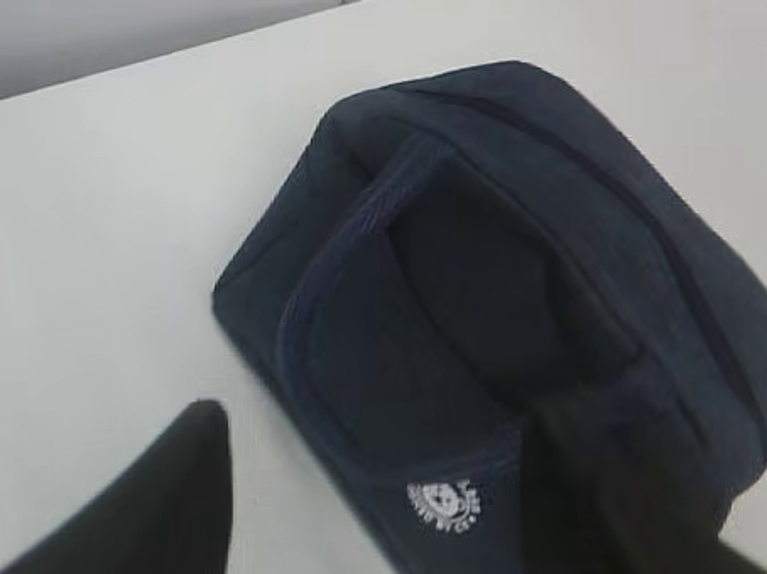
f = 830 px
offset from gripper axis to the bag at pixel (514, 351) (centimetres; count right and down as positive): (5.3, 7.6)
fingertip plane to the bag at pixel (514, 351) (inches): 6.7
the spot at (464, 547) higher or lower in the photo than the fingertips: lower
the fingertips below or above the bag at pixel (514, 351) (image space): below
